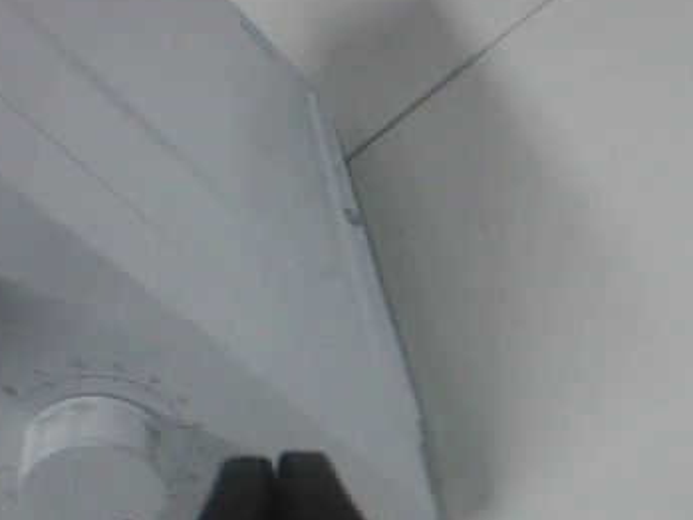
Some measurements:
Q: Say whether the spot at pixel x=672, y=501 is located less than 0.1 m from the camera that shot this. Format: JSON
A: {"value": false}
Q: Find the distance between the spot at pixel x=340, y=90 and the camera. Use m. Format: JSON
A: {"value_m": 0.567}
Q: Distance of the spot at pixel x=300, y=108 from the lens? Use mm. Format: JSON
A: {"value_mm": 467}
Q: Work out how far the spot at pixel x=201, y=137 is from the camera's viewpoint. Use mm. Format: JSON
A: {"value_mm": 322}
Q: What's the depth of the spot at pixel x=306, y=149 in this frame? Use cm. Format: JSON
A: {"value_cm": 42.4}
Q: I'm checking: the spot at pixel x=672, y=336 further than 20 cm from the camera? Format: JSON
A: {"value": true}
